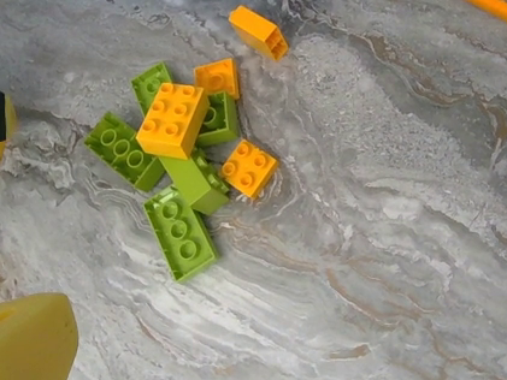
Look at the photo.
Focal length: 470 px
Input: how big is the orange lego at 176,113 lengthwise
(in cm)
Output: 5.0 centimeters
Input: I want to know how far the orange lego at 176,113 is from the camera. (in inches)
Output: 12.2 inches
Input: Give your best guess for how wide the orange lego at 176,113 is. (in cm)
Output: 3.5 centimeters
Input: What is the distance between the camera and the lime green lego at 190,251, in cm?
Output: 31.8 centimeters
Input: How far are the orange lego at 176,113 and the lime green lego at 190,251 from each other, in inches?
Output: 3.7 inches
